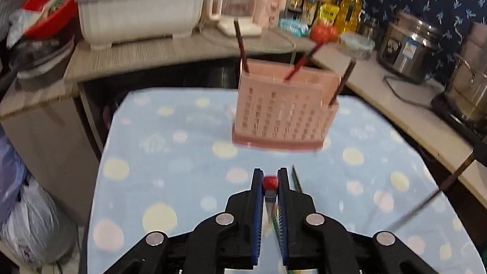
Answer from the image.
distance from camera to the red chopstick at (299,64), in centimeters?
~33.2 cm
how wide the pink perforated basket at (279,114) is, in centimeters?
~17.9 cm
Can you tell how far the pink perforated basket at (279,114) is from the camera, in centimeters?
~39.3 cm
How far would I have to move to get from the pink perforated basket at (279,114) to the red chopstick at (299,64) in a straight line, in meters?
~0.100 m
